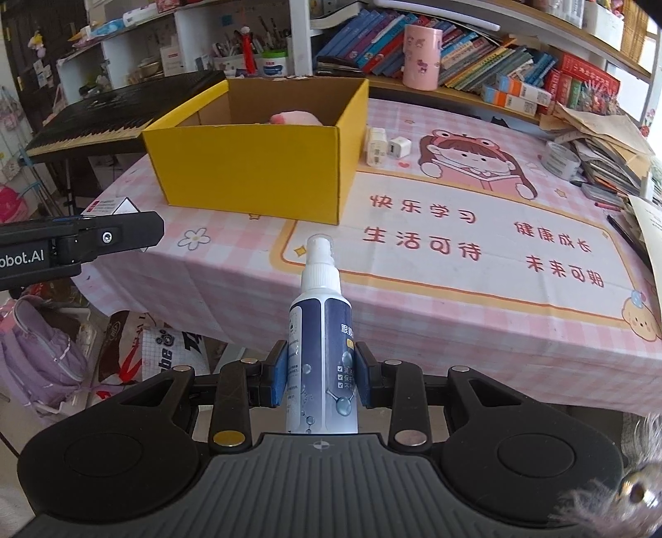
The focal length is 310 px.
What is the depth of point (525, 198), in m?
0.384
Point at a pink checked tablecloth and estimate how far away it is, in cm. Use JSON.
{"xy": [476, 315], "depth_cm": 26.1}
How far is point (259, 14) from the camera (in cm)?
74.5
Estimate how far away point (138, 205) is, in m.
0.389
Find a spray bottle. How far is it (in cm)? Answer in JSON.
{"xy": [320, 327], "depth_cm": 12.5}
